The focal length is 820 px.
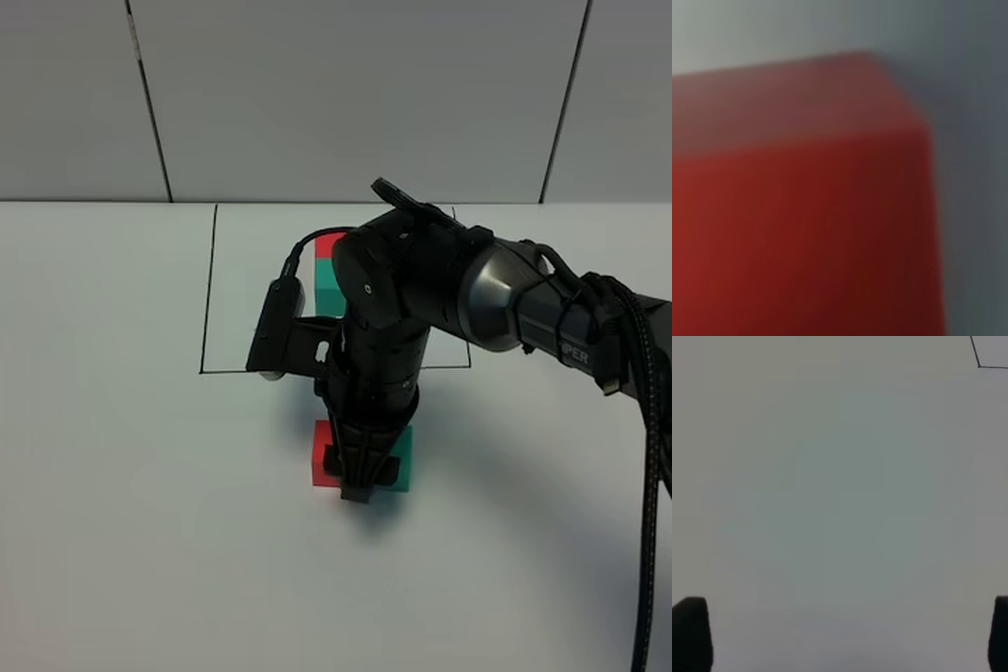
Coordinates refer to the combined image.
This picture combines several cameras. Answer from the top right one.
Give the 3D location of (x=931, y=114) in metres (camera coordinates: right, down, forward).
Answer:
(0.015, -0.009, 0.144)

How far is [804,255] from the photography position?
101mm

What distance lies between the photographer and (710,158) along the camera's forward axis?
9.5cm

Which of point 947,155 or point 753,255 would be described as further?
point 947,155

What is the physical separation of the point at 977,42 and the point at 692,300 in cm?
6.9

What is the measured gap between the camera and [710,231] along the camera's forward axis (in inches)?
3.86

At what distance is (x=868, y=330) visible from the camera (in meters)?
0.105

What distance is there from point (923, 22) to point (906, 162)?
0.151ft

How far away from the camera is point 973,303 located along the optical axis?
158 mm

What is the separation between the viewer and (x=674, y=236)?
9.8 centimetres

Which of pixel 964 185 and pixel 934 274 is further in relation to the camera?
pixel 964 185

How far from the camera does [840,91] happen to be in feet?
0.384

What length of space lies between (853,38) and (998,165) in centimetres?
3.5

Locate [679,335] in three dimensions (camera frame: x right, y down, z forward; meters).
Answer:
(-0.020, 0.021, 0.101)

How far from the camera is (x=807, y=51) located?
137 mm
